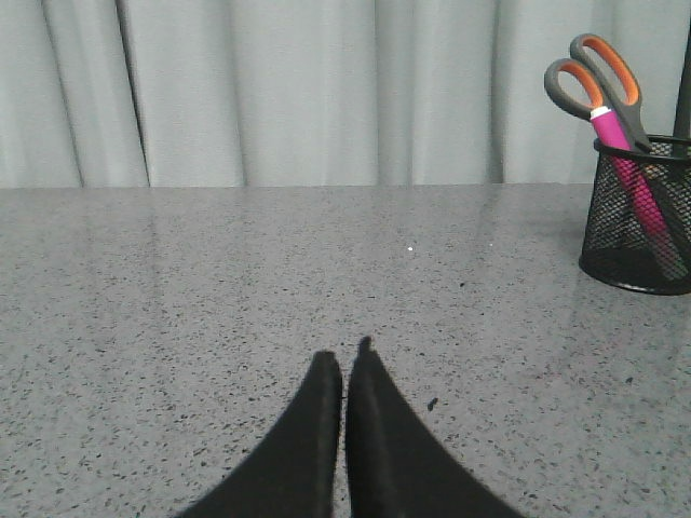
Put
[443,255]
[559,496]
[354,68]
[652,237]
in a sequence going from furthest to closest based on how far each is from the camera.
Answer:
[354,68] → [443,255] → [652,237] → [559,496]

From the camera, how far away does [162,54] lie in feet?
1.832

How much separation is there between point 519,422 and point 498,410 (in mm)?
11

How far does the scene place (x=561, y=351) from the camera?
30.5 cm

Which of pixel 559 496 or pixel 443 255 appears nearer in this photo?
pixel 559 496

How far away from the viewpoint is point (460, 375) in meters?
0.282

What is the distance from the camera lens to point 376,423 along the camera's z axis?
8.3 cm

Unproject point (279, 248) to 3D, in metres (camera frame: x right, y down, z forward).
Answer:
(-0.056, 0.009, 0.444)

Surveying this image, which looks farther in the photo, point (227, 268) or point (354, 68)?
point (354, 68)

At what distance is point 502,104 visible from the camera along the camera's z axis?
2.095 feet

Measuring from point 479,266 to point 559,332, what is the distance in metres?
0.102

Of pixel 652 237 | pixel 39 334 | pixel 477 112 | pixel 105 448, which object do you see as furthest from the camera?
pixel 477 112

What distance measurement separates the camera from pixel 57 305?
35.0cm

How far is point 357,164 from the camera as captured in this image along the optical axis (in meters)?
0.626

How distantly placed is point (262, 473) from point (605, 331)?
30.8cm

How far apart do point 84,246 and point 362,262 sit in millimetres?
231

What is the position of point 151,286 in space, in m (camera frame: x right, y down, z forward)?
(-0.137, 0.035, 0.377)

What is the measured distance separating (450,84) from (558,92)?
22.6 centimetres

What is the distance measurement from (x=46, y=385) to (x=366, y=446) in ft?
0.819

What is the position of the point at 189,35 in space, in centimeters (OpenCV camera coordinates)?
(-16.2, -20.9, 55.4)

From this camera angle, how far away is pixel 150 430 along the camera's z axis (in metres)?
0.242

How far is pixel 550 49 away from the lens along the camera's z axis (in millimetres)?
602

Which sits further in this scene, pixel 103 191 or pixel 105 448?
pixel 103 191
